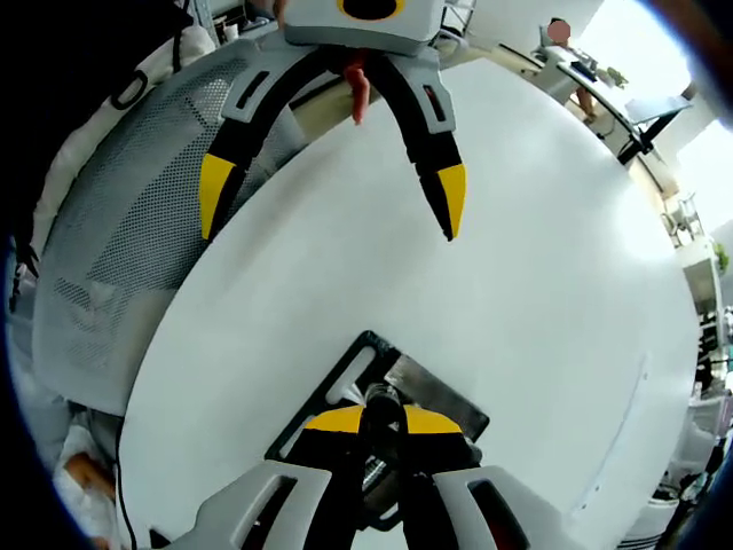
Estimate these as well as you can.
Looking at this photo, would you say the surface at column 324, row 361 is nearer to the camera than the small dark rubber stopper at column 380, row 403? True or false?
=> false
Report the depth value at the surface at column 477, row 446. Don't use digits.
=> eighteen centimetres
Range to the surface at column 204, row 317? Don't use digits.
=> nineteen centimetres
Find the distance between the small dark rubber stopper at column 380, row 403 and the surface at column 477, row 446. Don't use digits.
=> thirteen centimetres
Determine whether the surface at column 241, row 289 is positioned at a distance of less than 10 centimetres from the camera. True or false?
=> false
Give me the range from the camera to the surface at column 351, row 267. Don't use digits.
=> twenty-one centimetres
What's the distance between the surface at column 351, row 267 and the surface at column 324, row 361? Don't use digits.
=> eight centimetres
